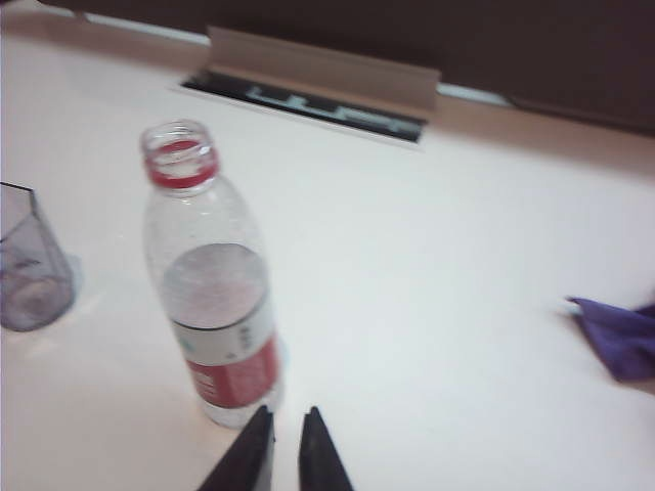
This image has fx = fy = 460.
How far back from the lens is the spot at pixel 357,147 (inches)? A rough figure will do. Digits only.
24
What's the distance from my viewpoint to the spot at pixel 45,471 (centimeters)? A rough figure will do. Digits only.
32
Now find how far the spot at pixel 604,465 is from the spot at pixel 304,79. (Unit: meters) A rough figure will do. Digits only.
0.61
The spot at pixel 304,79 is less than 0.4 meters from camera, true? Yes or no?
no
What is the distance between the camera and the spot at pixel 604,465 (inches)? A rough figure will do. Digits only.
13
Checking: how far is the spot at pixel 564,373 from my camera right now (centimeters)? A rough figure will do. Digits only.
37
